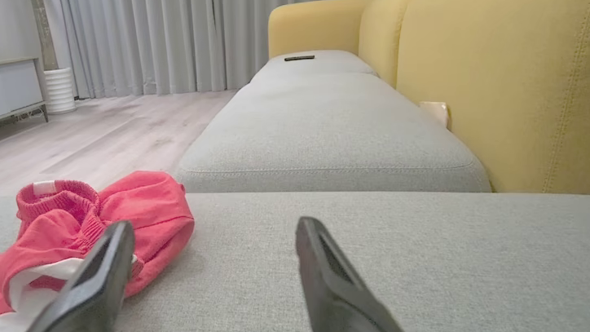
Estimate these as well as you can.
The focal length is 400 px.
(1) How much more distant from the viewpoint is pixel (219, 5) than the garment located at (45, 241)? Tell me briefly.
Solution: Close to 3.49 metres.
(2) Report the depth value at pixel (380, 137). Tell me briefly.
Solution: Around 0.79 metres.
(3) Please compute the straight-line distance between pixel (474, 8) and pixel (121, 112). Tell me briefly.
Solution: Around 2.87 metres.
(4) depth check: pixel (474, 8) beyond pixel (44, 108)? Answer yes or no.
Solution: No.
(5) How far is the garment located at (45, 241) located from pixel (44, 108)? Tell me briefly.
Solution: They're about 3.35 metres apart.
